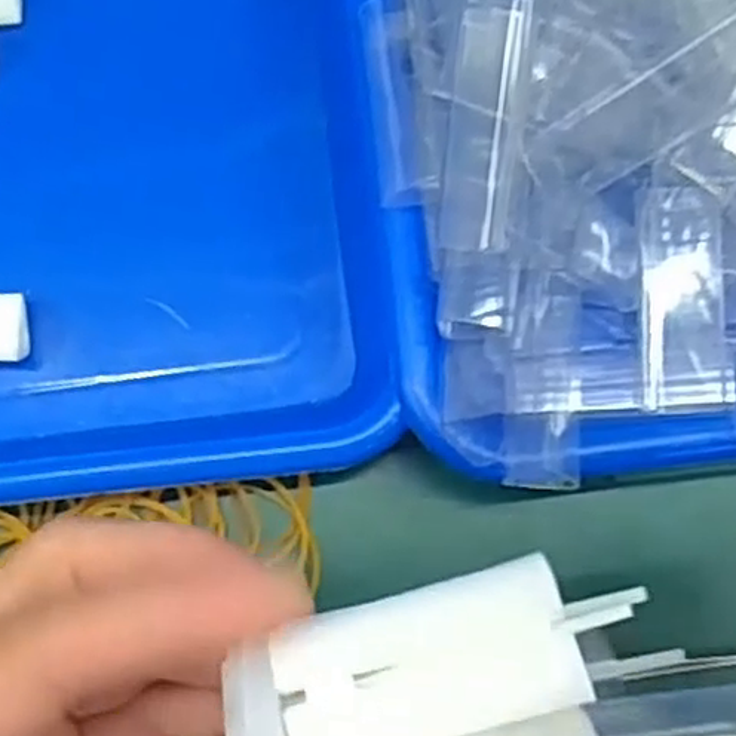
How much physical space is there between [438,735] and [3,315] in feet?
0.607

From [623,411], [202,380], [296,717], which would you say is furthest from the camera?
[202,380]

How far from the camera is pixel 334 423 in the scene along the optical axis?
10.54 inches

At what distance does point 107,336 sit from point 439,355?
101 millimetres

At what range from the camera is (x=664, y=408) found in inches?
10.19

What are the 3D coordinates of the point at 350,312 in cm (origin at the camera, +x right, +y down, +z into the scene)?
(-0.6, -1.6, 28.8)

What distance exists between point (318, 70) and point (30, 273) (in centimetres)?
10.8

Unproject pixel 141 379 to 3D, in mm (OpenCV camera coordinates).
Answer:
(-67, 3, 283)

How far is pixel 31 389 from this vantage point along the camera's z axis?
0.279 metres

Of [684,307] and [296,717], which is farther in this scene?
[684,307]

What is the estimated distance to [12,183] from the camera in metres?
0.294

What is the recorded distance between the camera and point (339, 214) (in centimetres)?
29.7

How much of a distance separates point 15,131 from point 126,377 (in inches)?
3.40

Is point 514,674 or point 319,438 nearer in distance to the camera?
point 514,674

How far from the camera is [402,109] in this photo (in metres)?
0.265

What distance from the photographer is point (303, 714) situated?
0.145m

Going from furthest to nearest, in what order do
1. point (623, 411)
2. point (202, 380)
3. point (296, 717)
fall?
point (202, 380), point (623, 411), point (296, 717)

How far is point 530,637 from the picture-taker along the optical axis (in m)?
0.148

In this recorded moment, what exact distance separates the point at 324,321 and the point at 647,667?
14.8cm

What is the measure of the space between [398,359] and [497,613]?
0.392ft

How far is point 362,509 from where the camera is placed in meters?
0.285

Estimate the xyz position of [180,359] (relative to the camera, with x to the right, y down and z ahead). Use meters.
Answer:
(-0.056, -0.002, 0.286)

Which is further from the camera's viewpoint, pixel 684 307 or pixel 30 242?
pixel 30 242
